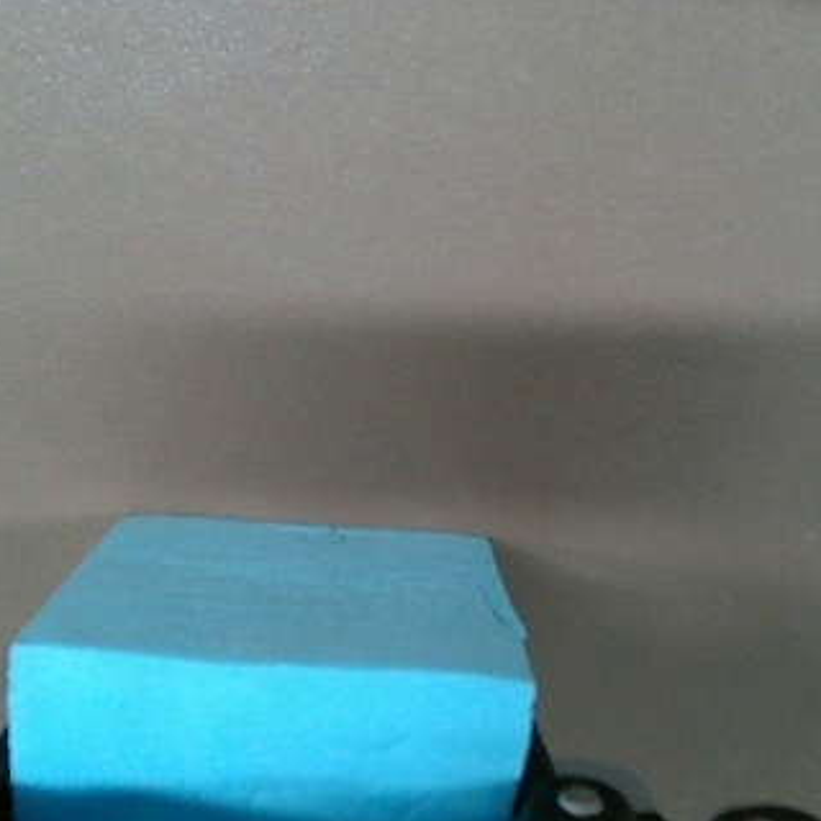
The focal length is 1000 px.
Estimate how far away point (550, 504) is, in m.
0.171
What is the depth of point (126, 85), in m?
0.162
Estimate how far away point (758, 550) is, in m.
0.171
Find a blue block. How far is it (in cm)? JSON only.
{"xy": [273, 722], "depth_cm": 11.5}
